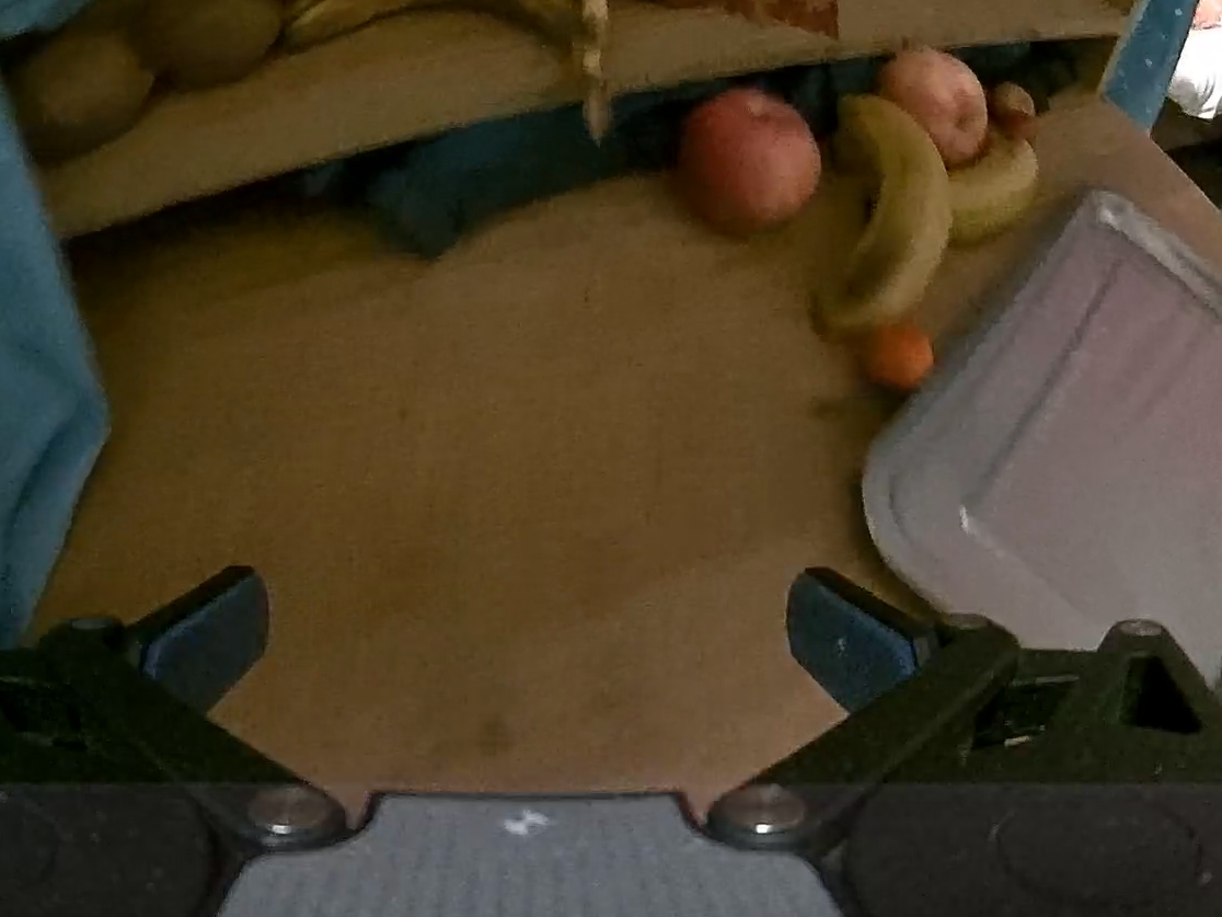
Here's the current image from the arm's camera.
| the red apple @ <749, 153> width, estimated | 6.5 centimetres |
| the red apple @ <749, 153> camera range | 33.7 centimetres |
| dist the metal tray @ <1108, 456> to the yellow banana @ <901, 248> | 13.9 centimetres |
| the yellow banana @ <901, 248> depth value | 31.5 centimetres |
